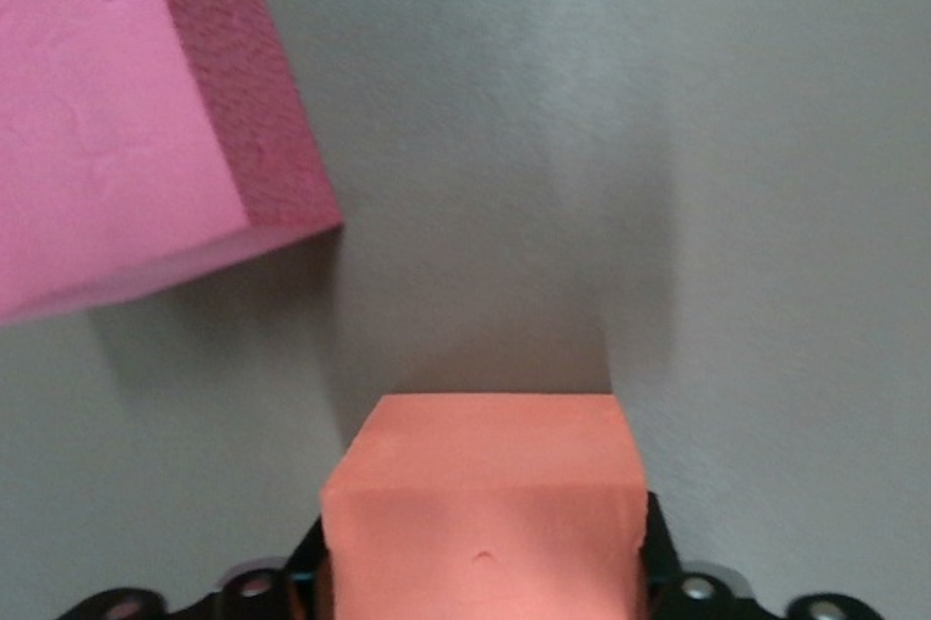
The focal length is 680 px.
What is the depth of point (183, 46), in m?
0.12
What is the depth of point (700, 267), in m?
0.18
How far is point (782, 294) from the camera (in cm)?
18.2
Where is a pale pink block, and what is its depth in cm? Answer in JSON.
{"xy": [483, 515], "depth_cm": 12.5}
